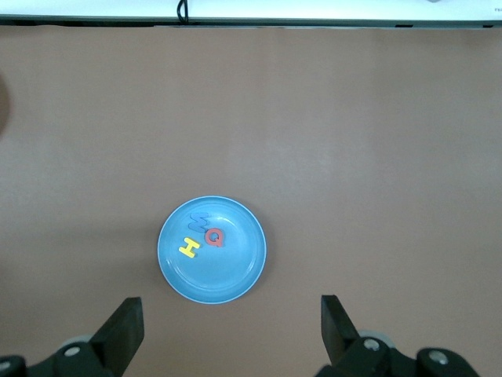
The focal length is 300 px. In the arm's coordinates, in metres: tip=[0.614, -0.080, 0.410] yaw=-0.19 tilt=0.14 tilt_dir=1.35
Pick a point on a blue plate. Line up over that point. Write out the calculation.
Blue plate: at (212, 239)
Where the gripper would land: (244, 226)
Offset right in the image ≈ -0.060 m
Offset up in the image ≈ -0.022 m
Image right, in the arm's axes = (cos(yaw), sin(yaw)) = (cos(-0.19), sin(-0.19)) = (0.982, -0.189)
Image up, in the arm's axes = (-sin(yaw), cos(yaw)) = (0.189, 0.982)
Move = offset right × image right + offset up × image up = -0.060 × (0.982, -0.189) + (-0.022) × (0.189, 0.982) = (-0.063, -0.010) m
New position = tip + move = (0.614, -0.080) + (-0.063, -0.010) = (0.551, -0.090) m
Length of the move = √((-0.063)² + (-0.010)²) = 0.064 m
Lined up before moving (within 0.02 m)? 0.064 ≥ 0.02, so no
